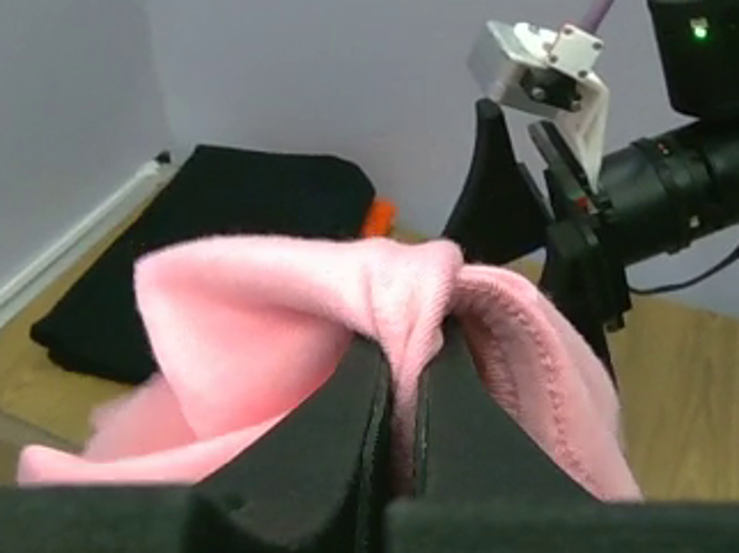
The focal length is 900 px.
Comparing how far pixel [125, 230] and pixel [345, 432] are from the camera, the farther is pixel [125, 230].
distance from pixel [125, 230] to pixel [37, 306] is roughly 10 centimetres
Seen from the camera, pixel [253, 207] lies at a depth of 88 centimetres.
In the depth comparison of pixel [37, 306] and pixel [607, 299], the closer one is pixel [607, 299].
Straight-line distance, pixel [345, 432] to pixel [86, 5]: 83 centimetres.
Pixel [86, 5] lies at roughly 83 centimetres from the camera.
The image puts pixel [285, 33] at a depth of 86 centimetres.
